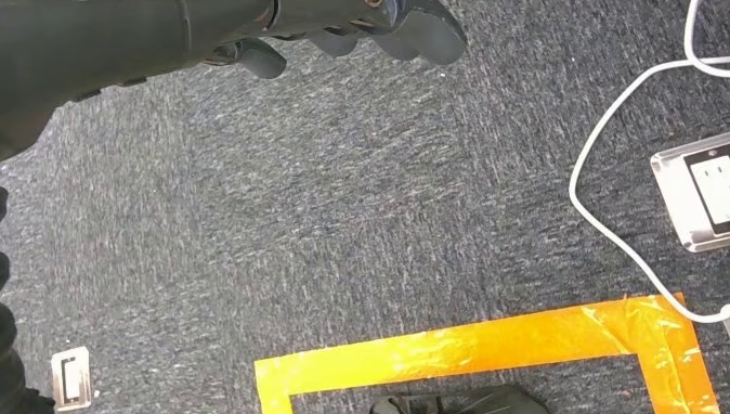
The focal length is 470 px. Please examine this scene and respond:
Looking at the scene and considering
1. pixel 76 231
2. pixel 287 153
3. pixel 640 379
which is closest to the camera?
pixel 640 379

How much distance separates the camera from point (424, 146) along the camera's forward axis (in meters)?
0.634

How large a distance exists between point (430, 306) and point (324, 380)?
0.641 feet

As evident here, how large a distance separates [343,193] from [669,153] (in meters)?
0.397

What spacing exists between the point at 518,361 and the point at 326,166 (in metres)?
0.365

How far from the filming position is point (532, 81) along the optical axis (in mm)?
584

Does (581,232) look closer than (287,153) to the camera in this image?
Yes

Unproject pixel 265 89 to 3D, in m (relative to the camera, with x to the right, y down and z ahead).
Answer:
(-0.164, -0.194, 0.766)

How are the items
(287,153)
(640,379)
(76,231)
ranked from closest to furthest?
(640,379)
(287,153)
(76,231)

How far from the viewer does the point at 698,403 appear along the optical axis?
1.571ft

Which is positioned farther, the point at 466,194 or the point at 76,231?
the point at 76,231

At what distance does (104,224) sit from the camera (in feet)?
3.050

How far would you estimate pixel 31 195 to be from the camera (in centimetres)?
106.8

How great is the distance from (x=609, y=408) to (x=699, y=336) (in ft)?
0.384

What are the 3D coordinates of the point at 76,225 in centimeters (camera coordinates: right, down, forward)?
(-61.6, 4.0, 97.4)

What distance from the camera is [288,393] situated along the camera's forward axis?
2.283 feet

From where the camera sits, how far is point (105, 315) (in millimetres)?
914

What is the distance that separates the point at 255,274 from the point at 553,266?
43.7cm

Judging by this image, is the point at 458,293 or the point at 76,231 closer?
the point at 458,293

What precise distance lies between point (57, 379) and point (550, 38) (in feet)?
3.691

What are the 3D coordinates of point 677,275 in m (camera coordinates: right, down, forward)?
(0.325, 0.071, 0.498)

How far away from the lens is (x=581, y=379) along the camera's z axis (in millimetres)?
527

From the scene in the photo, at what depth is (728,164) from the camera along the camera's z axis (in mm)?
479
